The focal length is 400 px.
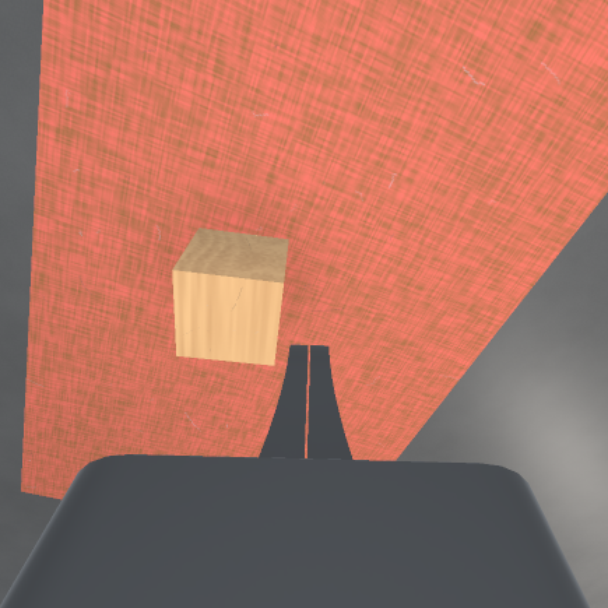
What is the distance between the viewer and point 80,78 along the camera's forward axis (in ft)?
0.497

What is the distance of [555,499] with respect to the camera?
0.295 meters

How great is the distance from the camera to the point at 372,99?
6.02 inches

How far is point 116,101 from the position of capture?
0.155 meters

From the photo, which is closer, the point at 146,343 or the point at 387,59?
the point at 387,59

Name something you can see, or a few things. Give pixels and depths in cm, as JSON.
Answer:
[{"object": "block", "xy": [229, 297], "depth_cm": 15.4}]

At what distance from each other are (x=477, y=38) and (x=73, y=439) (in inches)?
12.01

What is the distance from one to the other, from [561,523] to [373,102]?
346 millimetres

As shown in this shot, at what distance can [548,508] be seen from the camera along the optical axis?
30.1 cm

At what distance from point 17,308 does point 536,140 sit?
25.7 centimetres

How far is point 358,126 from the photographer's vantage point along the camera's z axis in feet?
0.520

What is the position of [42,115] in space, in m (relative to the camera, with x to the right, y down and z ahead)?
(-0.103, -0.075, 0.159)

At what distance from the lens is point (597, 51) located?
0.142 metres

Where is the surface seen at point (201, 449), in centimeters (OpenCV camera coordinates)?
(-6.7, 9.5, 26.7)

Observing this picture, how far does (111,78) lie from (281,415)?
0.140 m

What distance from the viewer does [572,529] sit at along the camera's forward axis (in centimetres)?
31.7
